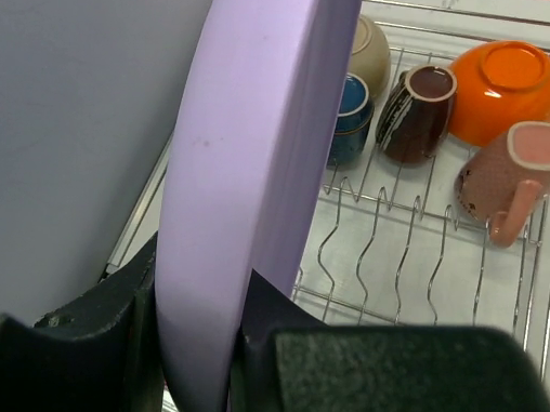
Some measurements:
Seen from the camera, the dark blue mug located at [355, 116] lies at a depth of 37.6 cm.
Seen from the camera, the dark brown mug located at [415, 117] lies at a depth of 37.5 cm.
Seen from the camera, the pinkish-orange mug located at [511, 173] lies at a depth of 32.6 cm.
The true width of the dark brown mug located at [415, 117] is 5.6 cm.
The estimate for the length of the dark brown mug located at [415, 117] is 9.9 cm.
